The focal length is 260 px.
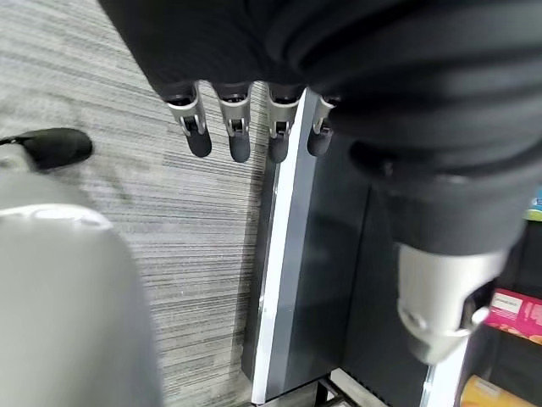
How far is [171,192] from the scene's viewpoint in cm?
64.2

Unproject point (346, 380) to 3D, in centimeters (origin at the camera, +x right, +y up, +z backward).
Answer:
(24.7, -55.6, -92.3)

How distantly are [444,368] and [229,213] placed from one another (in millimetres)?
559

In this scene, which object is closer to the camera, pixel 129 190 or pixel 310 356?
pixel 129 190

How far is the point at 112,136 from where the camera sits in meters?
0.56

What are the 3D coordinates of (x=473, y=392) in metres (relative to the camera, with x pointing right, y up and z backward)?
(0.326, -0.284, -0.435)

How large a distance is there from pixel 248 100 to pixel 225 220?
0.60m

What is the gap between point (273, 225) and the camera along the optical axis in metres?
0.65

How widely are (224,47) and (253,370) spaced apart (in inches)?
30.65

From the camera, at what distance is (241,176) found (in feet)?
2.41

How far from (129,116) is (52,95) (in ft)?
0.42

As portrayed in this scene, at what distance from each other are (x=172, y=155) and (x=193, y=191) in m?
0.10

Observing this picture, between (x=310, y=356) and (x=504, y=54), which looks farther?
(x=310, y=356)

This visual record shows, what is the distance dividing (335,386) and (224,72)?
43.18 inches

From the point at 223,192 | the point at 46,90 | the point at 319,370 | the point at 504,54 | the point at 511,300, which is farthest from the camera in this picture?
the point at 319,370

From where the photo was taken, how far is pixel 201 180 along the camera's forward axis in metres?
0.68

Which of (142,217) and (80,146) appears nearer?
(80,146)

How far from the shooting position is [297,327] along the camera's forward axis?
2.390 feet

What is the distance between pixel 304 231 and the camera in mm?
681

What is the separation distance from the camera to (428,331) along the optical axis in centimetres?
6.7

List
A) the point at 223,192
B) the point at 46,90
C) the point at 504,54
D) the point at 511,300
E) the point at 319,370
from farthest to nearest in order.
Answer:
the point at 319,370 → the point at 223,192 → the point at 46,90 → the point at 511,300 → the point at 504,54

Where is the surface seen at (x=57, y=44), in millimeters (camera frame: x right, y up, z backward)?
(-399, 320, -487)

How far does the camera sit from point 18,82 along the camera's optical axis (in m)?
0.47
